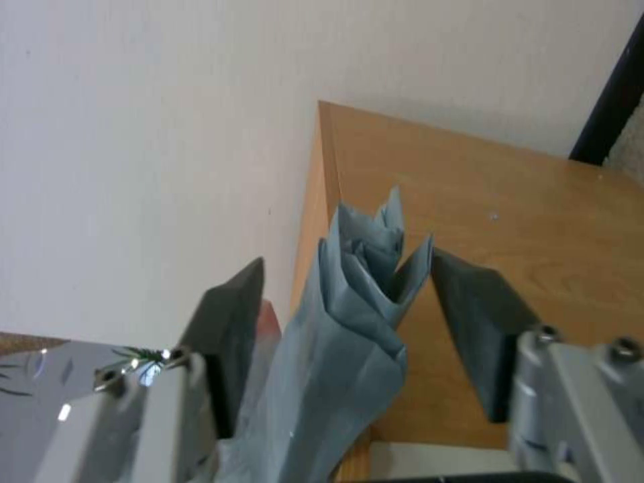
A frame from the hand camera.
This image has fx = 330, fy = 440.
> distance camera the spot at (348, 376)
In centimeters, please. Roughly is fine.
11 cm
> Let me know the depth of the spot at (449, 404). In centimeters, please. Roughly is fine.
16 cm
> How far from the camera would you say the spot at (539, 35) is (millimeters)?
437 mm
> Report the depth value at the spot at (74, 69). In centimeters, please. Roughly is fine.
41 cm
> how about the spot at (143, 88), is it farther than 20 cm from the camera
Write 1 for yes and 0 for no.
1
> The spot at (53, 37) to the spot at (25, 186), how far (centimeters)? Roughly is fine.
18 cm
